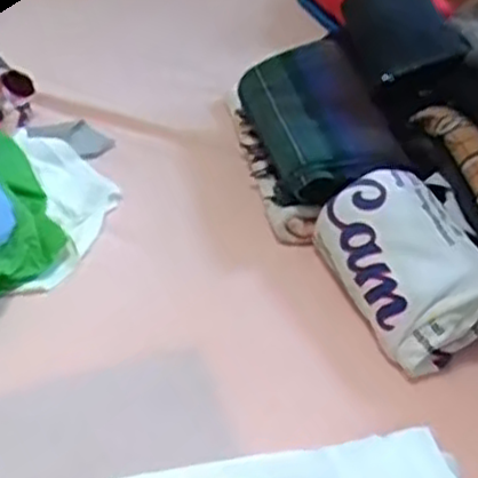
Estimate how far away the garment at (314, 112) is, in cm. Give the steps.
Opposite edges: (271, 56), (329, 200)
True span ~ 21.6 cm
Span in pixels = sqrt((329 - 271)**2 + (200 - 56)**2) = 155 px
Focal length ~ 810 px
Depth = focal length * true span / span in pixels = 810 * 21.6 / 155 = 112.9 cm
